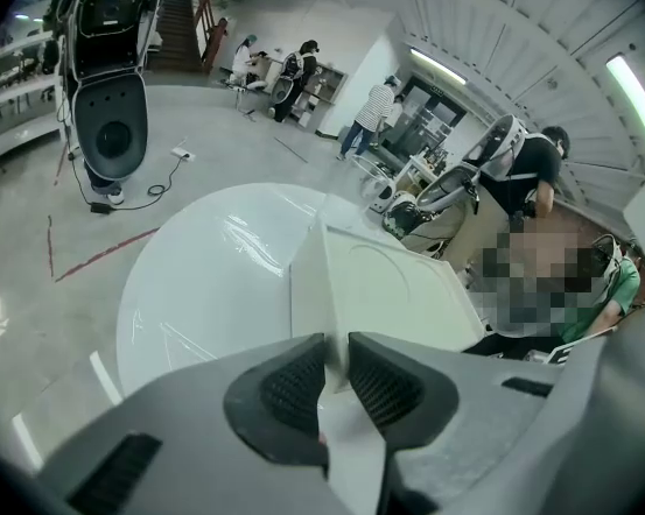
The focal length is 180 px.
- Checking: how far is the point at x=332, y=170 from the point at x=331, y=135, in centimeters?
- 199.5 centimeters
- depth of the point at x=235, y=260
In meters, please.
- 0.203 meters
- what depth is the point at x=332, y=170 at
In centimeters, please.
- 241.7 centimeters
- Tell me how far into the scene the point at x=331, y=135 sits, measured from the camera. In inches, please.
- 142.5 inches
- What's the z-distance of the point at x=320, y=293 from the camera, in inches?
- 5.7 inches
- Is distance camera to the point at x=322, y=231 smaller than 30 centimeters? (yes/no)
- Yes
